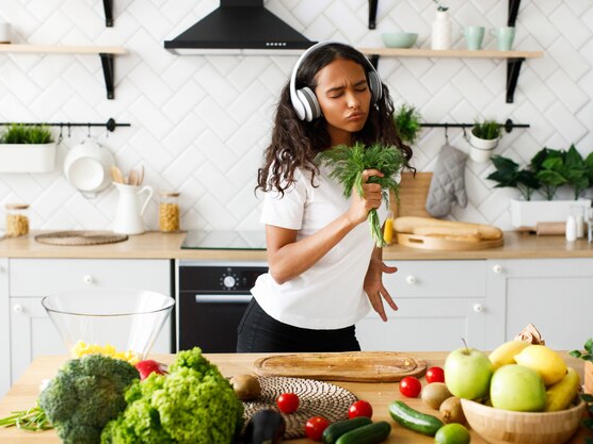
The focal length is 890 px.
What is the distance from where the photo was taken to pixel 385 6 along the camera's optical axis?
4.26 m

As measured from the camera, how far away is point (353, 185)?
2125 millimetres

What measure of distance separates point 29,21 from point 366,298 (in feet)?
8.01

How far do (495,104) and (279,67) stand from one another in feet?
3.52

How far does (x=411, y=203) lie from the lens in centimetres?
433

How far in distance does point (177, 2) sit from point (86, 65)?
0.52 meters

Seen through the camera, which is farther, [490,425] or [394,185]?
[394,185]

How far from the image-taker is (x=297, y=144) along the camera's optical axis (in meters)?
2.40

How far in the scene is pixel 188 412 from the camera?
1.49 metres

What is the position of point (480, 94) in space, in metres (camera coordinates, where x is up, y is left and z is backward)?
(0.63, -0.90, -4.36)

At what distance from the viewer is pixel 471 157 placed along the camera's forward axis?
4.34m

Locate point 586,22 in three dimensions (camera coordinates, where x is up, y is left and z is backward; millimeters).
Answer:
(981, -1424, -4382)

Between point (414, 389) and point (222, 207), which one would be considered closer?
point (414, 389)

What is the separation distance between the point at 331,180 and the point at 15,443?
3.64ft

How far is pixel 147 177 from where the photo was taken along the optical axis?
14.1 ft

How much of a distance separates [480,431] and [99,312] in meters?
0.84

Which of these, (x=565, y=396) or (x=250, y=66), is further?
(x=250, y=66)

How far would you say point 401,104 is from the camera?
4318 millimetres

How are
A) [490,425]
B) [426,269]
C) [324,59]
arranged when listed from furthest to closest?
[426,269] > [324,59] > [490,425]

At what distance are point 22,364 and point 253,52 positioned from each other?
1.70m

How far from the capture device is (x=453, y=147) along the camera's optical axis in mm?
4343

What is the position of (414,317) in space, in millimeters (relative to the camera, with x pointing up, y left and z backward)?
(-410, -504, -3818)

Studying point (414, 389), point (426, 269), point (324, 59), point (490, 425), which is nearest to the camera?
point (490, 425)
